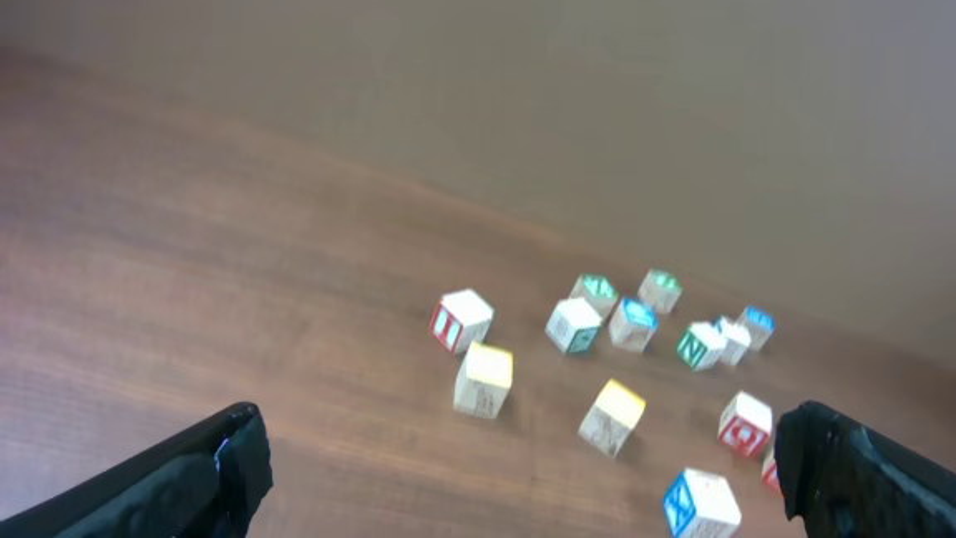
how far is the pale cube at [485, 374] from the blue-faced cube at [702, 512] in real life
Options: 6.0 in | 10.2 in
6.0 in

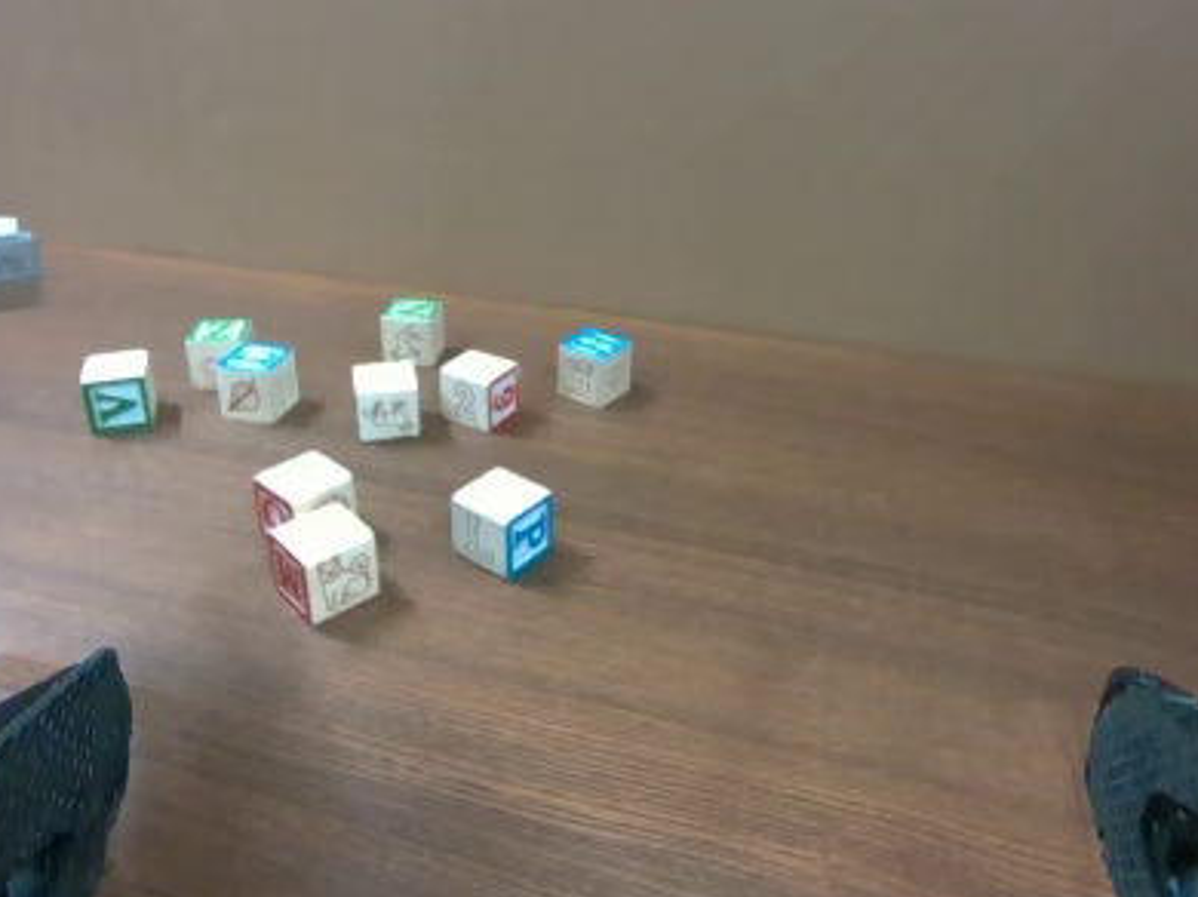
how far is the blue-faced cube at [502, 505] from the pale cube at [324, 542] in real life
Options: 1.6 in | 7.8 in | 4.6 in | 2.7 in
2.7 in

